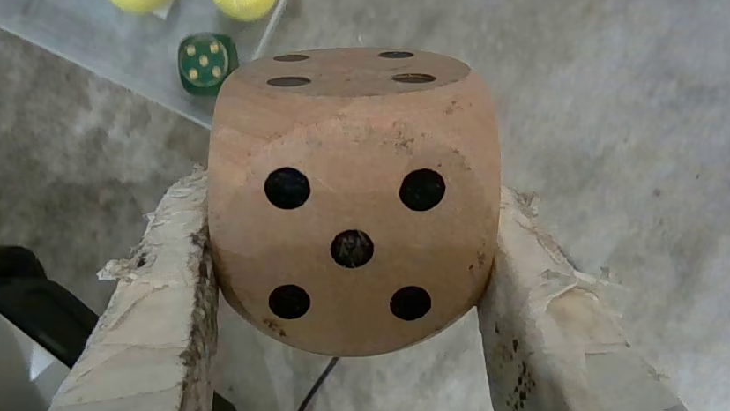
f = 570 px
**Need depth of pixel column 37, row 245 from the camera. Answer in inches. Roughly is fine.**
22 in

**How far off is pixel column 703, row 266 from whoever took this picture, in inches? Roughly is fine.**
24 in

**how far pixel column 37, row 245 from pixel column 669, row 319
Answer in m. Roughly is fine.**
0.67 m

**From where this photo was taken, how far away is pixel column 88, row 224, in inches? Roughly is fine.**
22 in

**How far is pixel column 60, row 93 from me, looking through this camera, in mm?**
556 mm

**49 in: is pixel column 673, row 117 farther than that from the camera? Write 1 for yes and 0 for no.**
0

